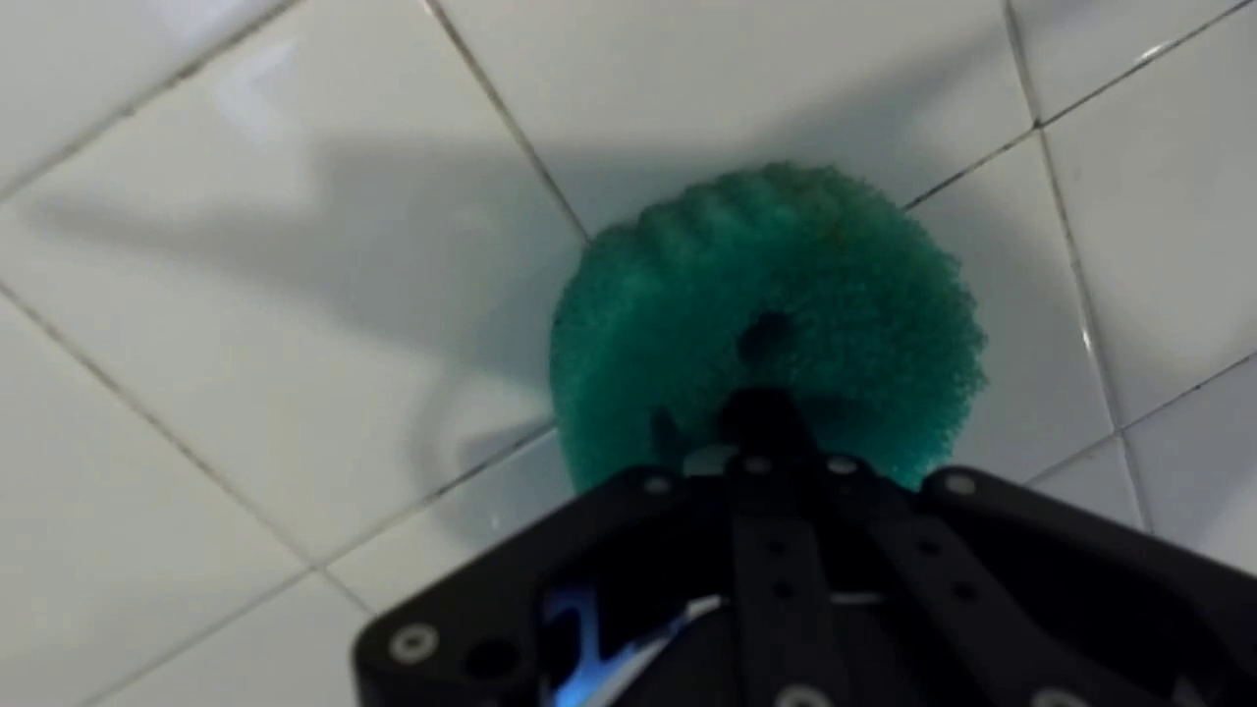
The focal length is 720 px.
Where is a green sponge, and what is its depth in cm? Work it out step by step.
Pixel: (774, 283)
Edges: (552, 328), (976, 324)
Span in pixels = sqrt((976 - 552)^2 + (328 - 324)^2) = 424 px
Actual span ≈ 9.3 cm
Depth = focal length * actual span / span in pixels = 720 * 9.3 / 424 = 15.8 cm
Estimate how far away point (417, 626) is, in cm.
8.8
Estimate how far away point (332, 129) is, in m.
0.151
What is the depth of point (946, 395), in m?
0.159
